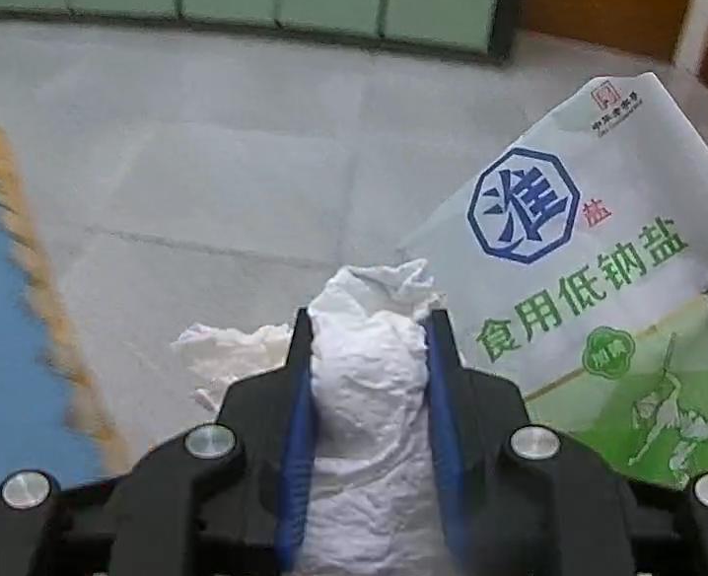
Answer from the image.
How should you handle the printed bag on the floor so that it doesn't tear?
Grip it gently, without yanking.
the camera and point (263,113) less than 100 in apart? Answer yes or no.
yes
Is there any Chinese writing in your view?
Yes, there are Chinese characters printed on the bag.
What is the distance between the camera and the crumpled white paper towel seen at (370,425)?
4.0 in
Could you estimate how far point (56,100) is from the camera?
59.0 in
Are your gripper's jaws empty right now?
No, they are holding something white and crumpled.
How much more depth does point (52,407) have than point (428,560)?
5.2 in
